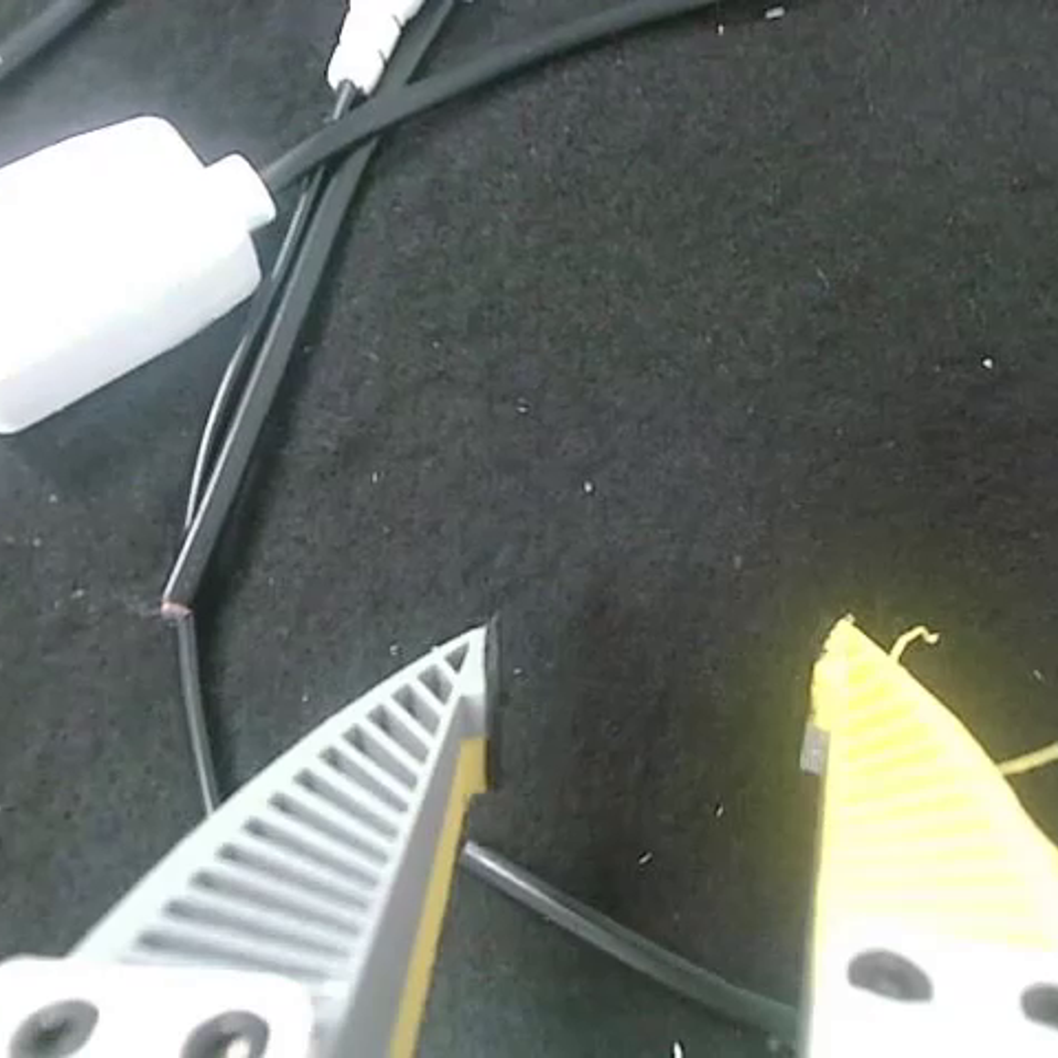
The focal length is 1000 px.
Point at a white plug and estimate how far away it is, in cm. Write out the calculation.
Pixel: (69, 265)
Opposite edges: (34, 155), (138, 364)
Apparent span = sqrt((138 - 34)^2 + (364 - 155)^2) = 233 px
Actual span: about 3.8 cm
Distance = focal length * actual span / apparent span = 1000 * 3.8 / 233 = 16.3 cm
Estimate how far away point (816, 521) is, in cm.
17.7
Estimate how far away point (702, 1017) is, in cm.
14.9
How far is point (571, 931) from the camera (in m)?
0.151
